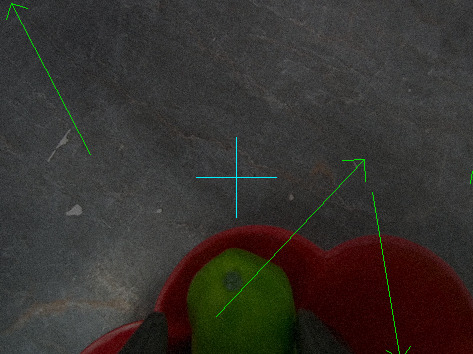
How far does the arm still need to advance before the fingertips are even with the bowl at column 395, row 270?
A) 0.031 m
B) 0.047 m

A

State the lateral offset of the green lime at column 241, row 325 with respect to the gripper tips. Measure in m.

Right 0.005 m.

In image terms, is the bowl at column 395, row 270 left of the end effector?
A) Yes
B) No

B

